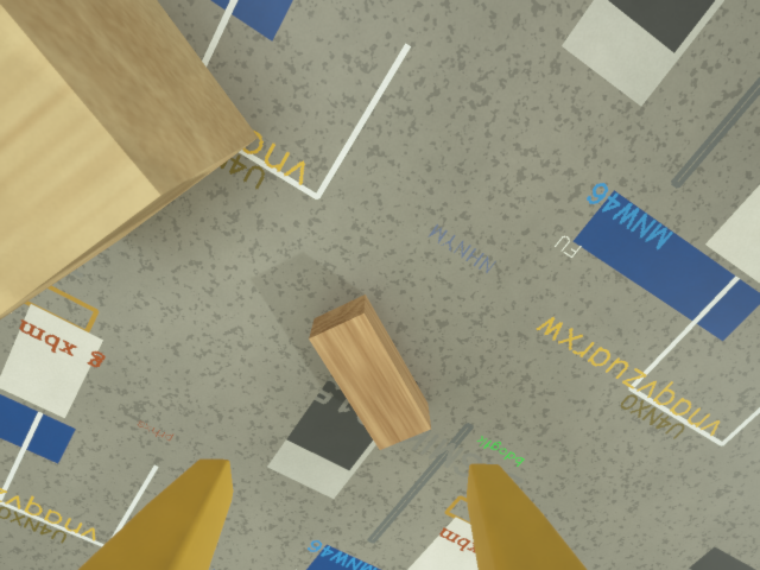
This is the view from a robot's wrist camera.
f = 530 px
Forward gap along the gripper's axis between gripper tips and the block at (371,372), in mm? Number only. 51
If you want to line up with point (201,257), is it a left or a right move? left
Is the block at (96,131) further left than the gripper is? Yep
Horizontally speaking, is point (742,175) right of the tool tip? Yep
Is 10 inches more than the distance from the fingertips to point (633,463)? Yep
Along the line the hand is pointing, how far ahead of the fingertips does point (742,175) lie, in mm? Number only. 65
